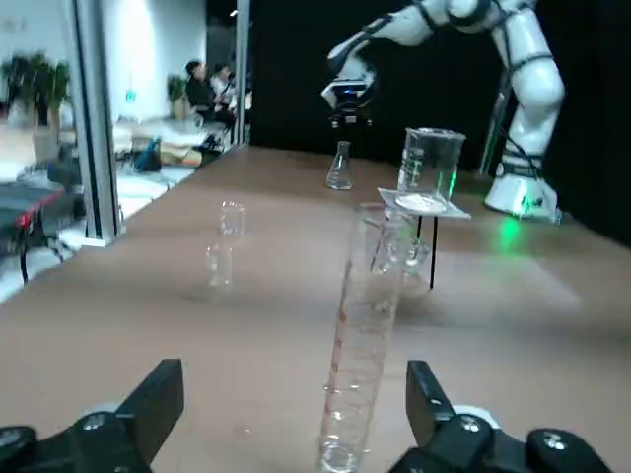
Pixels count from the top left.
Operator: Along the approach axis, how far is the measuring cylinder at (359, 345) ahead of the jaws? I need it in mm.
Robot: 53
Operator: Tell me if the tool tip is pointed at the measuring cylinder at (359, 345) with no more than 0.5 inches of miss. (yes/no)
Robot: No.
